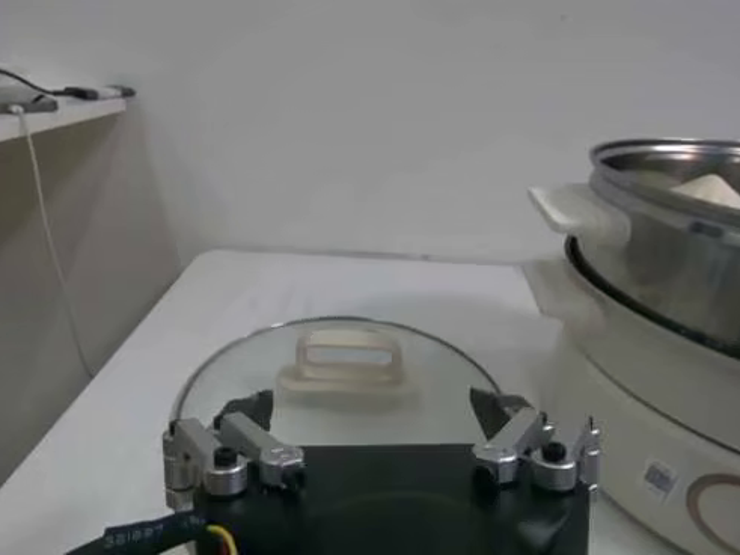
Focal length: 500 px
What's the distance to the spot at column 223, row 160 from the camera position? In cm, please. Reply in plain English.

The camera sees the spot at column 223, row 160 at a depth of 69.7 cm.

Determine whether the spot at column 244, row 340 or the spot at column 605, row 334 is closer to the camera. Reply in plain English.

In the comparison between the spot at column 244, row 340 and the spot at column 605, row 334, the closer to the camera is the spot at column 605, row 334.

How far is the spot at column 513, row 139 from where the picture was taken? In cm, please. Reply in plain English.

The range from the camera to the spot at column 513, row 139 is 67.0 cm.

